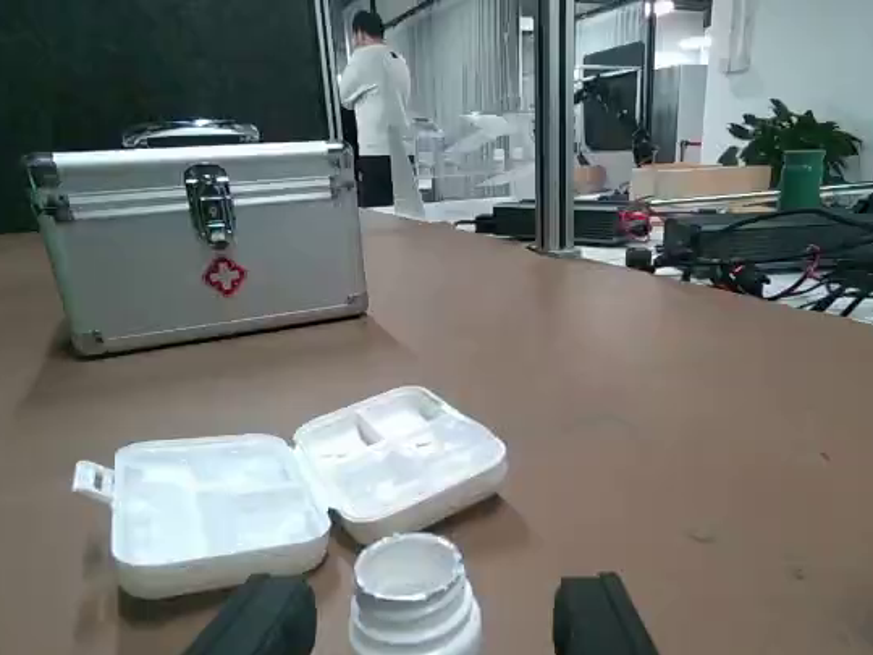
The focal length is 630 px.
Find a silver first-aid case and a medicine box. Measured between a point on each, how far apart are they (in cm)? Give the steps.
Silver first-aid case: pixel (196, 243), depth: about 51.0 cm
Medicine box: pixel (301, 487), depth: about 26.9 cm
Difference in the image plane: about 22.5 cm
Depth difference = 51.0 - 26.9 = 24.1 cm
Distance = sqrt(difference in the image plane^2 + depth difference^2) = sqrt(22.5^2 + 24.1^2) = 33.0 cm
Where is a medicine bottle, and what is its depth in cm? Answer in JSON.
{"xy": [417, 605], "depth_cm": 13.9}
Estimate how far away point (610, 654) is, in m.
0.113
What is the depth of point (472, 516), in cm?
26.9
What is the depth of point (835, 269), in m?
0.661
